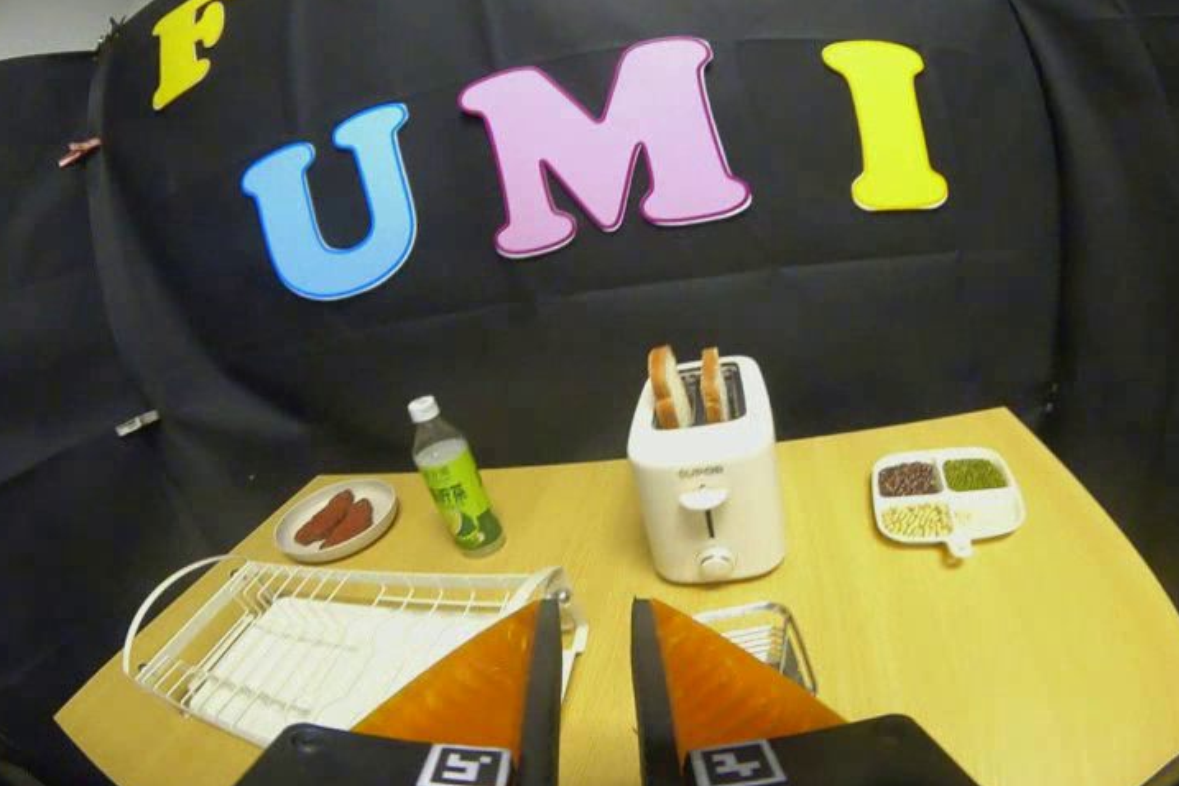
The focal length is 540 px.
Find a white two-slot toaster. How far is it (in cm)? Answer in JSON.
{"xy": [699, 464], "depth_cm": 39.8}
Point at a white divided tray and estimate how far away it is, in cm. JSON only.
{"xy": [985, 510], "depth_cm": 40.8}
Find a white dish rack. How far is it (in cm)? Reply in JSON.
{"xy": [305, 642], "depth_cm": 44.5}
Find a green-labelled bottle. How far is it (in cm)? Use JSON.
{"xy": [444, 461], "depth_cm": 53.2}
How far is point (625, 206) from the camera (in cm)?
68.1
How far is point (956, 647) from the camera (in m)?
0.298
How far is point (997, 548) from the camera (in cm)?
37.5
